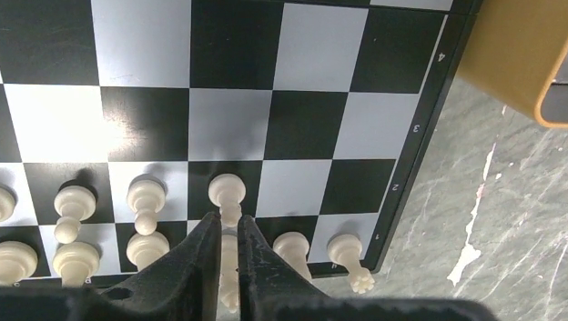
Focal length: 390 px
1. Please determine how far apart the point at 273,223 and the point at 292,16 are. In cm, please.
9.4
2. Which object has the greater depth, the point at 292,16 or the point at 273,223?
point at 273,223
3. From where this photo was taken, how far away is the point at 461,117? In cm, please.
20.4
